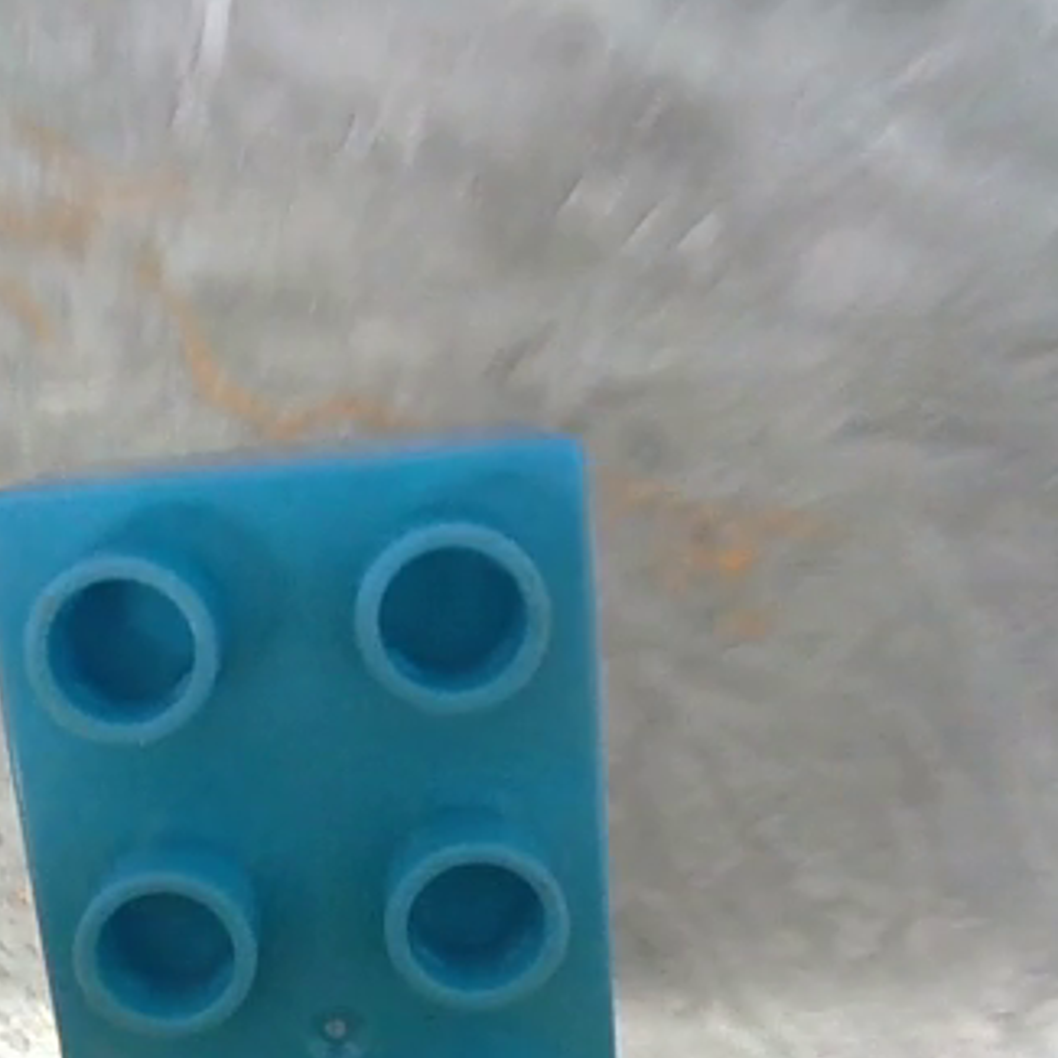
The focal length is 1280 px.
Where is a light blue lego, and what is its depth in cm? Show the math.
Position in the image: (301, 682)
Endpoints: (57, 1004), (608, 949)
Apparent size = √((608 - 57)² + (1004 - 949)²) = 554 px
True size ≈ 3.0 cm
Distance = focal length · true size / apparent size = 1280 · 3.0 / 554 = 6.9 cm
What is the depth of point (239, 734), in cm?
6.5
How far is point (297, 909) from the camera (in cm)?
6.7
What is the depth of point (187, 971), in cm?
6.7
